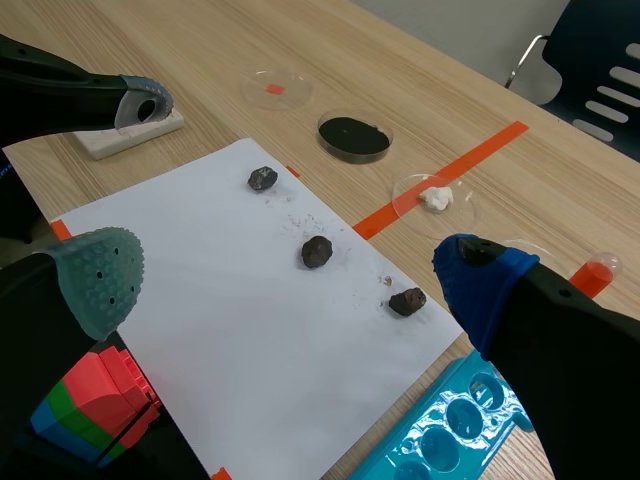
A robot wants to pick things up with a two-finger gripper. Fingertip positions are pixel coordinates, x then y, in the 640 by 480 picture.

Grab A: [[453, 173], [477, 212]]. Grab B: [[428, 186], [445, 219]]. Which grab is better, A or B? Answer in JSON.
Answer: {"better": "B", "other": "misses"}

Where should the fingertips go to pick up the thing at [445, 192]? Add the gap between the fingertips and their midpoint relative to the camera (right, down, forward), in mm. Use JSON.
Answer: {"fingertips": [[408, 183], [462, 220]], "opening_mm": 68, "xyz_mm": [112, -38, 406]}

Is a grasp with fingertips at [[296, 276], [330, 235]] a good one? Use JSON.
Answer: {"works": true}

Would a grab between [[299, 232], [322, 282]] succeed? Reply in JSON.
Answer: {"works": true}

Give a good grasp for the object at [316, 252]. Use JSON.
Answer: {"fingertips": [[290, 250], [343, 260]]}

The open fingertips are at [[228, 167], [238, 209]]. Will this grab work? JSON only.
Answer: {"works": false, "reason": "misses"}

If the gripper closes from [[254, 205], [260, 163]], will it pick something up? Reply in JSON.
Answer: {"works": true}

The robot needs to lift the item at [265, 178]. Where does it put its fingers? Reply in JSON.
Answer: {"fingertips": [[256, 164], [269, 204]]}

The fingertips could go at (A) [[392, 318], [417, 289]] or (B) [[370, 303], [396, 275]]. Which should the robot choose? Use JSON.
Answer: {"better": "A", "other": "misses"}

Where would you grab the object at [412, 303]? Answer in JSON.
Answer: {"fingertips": [[403, 286], [409, 327]]}

